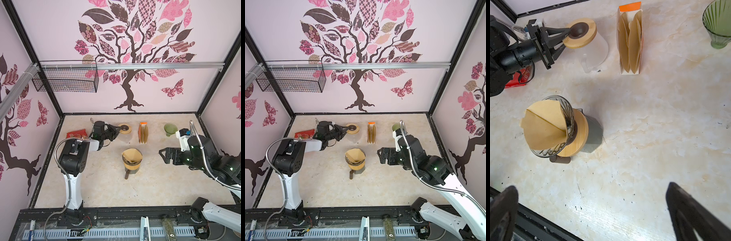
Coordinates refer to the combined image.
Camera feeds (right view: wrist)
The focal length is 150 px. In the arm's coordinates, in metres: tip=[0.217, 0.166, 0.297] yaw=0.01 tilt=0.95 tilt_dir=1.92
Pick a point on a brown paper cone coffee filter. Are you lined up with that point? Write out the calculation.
Brown paper cone coffee filter: at (542, 122)
Where the gripper would land if lowered straight down: (644, 179)
Gap right in the picture ≈ -0.165 m
Gap up in the picture ≈ 0.103 m
Picture right, in the arm's axes = (cos(yaw), sin(yaw)) = (cos(0.01), sin(0.01)) = (1.000, 0.010)
Picture up, in the arm's axes = (-sin(yaw), cos(yaw)) = (-0.010, 1.000)
Move = gap right × picture right + gap up × picture up = -0.165 × (1.000, 0.010) + 0.103 × (-0.010, 1.000) = (-0.166, 0.101) m
Target = tip + move = (0.217, 0.166) + (-0.166, 0.101) = (0.051, 0.267) m
Length of the move = √((-0.166)² + 0.101²) = 0.194 m
Lined up (within 0.02 m)? 0.194 ≥ 0.02, so no
